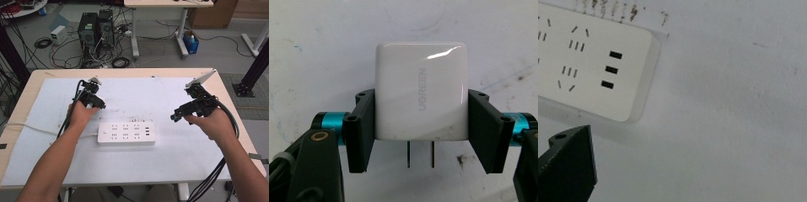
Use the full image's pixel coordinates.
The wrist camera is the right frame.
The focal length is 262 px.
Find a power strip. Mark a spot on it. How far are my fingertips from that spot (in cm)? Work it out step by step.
Where the fingertips would meet: pixel (703, 134), depth ≈ 11.2 cm
Power strip: pixel (550, 48), depth ≈ 24.8 cm
Forward = object depth - fingertip depth = 24.8 - 11.2 = 13.6 cm
Right of the fingertips ≈ -13.5 cm
Down from the fingertips ≈ -7.4 cm
Total distance = √(forward² + right² + down²) = √(13.6² + (-13.5)² + (-7.4)²) = 20.5 cm
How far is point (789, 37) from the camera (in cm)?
23.7
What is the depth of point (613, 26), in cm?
23.6
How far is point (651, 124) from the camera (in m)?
0.260
